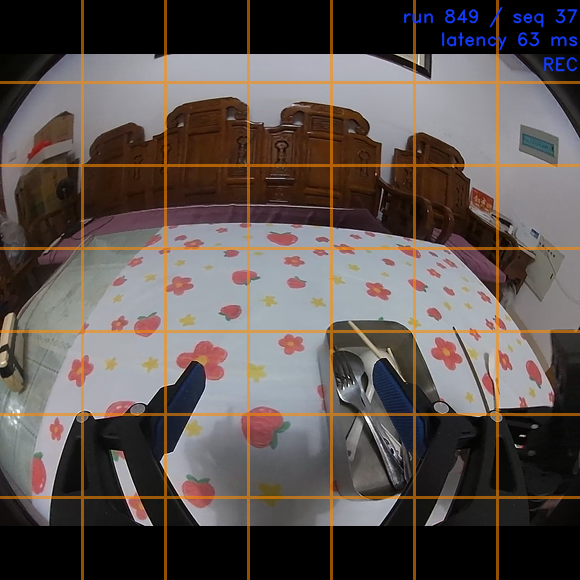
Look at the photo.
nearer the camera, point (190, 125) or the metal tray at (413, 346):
metal tray at (413, 346)
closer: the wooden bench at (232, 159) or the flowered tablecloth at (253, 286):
flowered tablecloth
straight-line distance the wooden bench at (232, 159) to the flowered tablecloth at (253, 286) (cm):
103.8
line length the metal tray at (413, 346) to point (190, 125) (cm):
147.0
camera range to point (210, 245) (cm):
50.9
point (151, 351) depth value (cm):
26.7
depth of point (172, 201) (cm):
111.3
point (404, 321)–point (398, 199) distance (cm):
83.5
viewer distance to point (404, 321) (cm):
35.9
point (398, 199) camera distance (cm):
91.4
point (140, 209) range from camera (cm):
110.2
